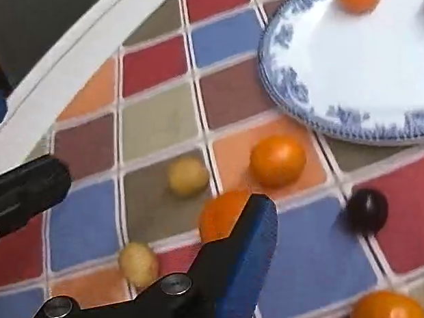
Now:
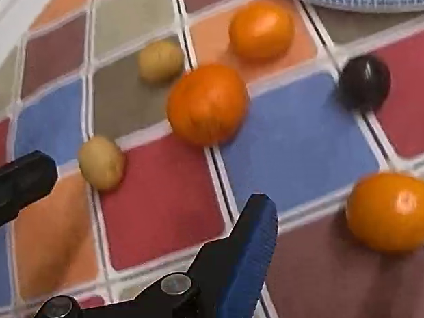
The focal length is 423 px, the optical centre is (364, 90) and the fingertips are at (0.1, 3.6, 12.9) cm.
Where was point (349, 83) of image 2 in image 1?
[354, 212]
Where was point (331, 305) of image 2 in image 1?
out of view
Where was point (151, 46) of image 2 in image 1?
[178, 158]
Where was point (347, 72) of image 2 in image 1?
[352, 201]
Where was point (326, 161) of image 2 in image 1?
[334, 275]
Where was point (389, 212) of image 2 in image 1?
out of view
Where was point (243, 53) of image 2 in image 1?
[261, 177]
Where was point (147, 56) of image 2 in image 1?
[175, 170]
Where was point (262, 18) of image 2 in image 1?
[278, 146]
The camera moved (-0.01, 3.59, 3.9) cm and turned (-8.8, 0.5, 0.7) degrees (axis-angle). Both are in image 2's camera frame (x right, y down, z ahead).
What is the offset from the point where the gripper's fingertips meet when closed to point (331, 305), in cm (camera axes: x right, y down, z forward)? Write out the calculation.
Match in image 1: out of view, so can't triangulate
Depth by eye ≈ 15.6 cm
Right of the camera ≈ -1.4 cm
Down from the camera ≈ 8.8 cm
Offset = (right, down, depth) − fingertips = (-1.4, 8.8, 15.6) − (0.1, 3.6, 12.9) = (-1.5, 5.2, 2.7) cm
Between the fingers? no
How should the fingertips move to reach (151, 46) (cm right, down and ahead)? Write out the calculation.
Match in image 1: (178, 158)
Lens distortion: too large to triangulate
Depth by eye ≈ 21.8 cm
Right of the camera ≈ -12.2 cm
Down from the camera ≈ -2.5 cm
Offset = (right, down, depth) − fingertips = (-12.2, -2.5, 21.8) − (0.1, 3.6, 12.9) = (-12.3, -6.1, 8.9) cm
Between the fingers? no
